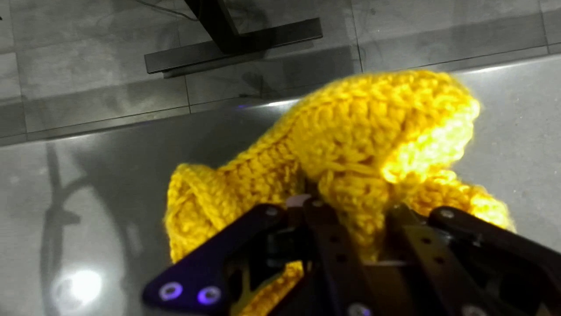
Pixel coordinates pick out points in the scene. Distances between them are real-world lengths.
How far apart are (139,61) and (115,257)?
1.06 metres

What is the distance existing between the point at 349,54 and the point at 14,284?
3.367 ft

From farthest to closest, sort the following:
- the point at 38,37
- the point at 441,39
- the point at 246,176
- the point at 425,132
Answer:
the point at 38,37, the point at 441,39, the point at 246,176, the point at 425,132

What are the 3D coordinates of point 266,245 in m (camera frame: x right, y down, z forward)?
(-0.005, 0.031, 0.115)

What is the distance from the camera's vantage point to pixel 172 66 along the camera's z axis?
41.05 inches

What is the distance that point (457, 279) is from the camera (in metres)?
0.08

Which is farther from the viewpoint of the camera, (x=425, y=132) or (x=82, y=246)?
(x=82, y=246)

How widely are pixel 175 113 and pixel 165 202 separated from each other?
959 mm

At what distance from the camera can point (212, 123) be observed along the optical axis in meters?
0.19

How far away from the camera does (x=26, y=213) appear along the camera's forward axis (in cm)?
19.5

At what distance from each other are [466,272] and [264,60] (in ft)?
3.45

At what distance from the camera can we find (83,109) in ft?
3.66

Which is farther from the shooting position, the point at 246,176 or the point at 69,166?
the point at 69,166

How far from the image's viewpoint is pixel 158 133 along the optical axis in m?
0.19

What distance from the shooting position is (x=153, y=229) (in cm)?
19.0

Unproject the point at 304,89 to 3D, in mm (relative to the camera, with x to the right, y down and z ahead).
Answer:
(78, -227, 1059)

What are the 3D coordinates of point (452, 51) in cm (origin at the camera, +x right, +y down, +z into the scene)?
(54.9, -34.4, 103.3)

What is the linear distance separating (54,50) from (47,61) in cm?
4.5

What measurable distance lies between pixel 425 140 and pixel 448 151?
1.3 centimetres

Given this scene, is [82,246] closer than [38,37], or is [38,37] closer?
[82,246]

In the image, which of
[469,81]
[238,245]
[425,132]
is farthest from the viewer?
[469,81]

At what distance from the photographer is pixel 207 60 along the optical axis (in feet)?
3.41

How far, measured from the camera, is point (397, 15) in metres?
1.04
